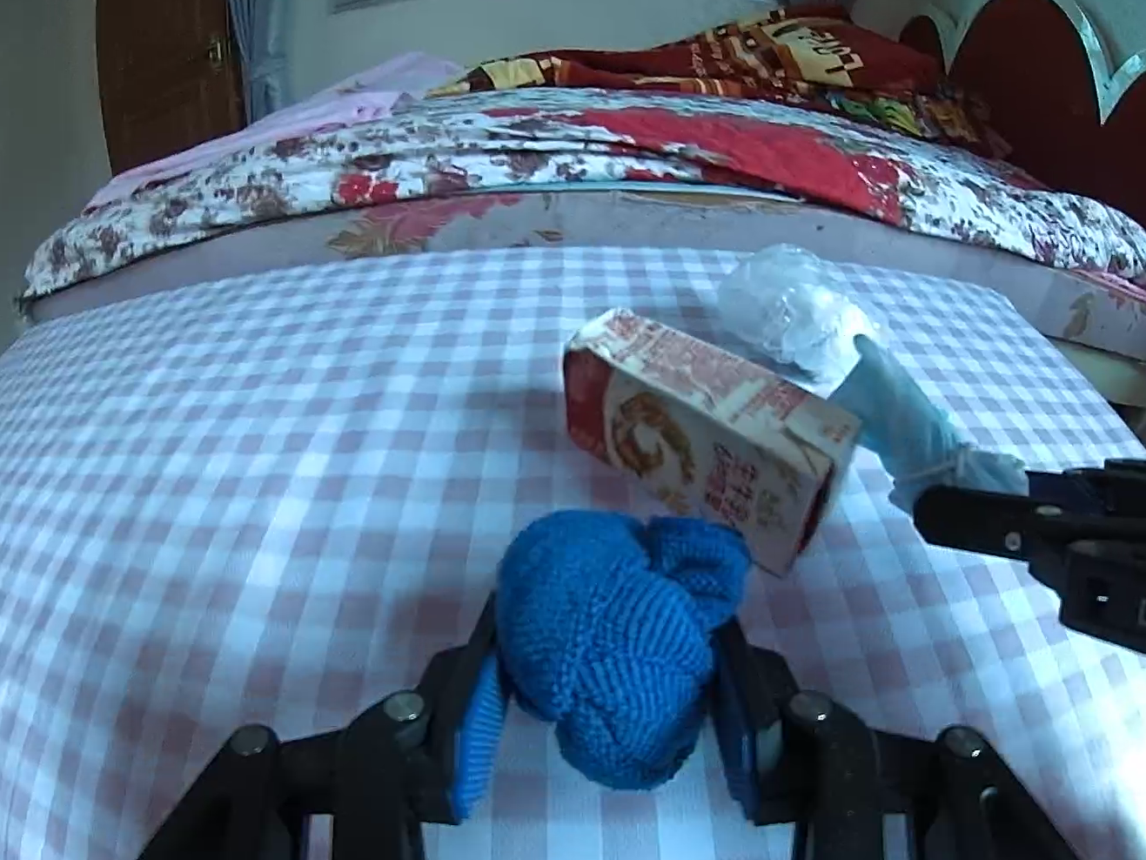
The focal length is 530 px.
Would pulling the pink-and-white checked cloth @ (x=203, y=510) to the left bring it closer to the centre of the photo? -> No.
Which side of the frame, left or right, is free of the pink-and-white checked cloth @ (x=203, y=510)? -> Right.
